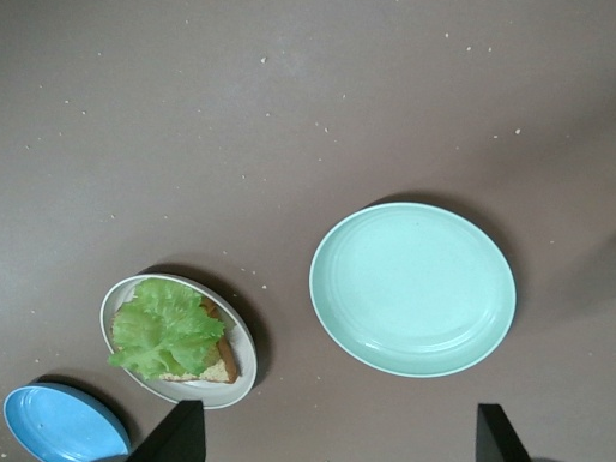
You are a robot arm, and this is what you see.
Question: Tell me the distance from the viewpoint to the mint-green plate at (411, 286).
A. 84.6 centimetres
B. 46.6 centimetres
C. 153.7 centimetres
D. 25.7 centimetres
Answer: B

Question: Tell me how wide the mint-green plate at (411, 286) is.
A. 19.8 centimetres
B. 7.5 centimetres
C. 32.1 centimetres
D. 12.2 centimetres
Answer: A

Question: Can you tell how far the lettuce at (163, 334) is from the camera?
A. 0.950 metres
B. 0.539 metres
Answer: B

